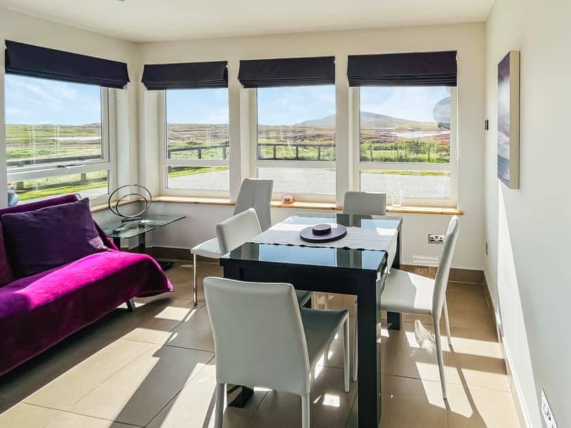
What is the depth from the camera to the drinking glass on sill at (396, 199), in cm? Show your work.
Edges: (396, 187), (396, 208)
Physical size across the view: about 20.5 cm
Apparent size = 208 - 187 = 21 px
Focal length: about 500 px
Distance = focal length * physical size / apparent size = 500 * 20.5 / 21 = 488.1 cm
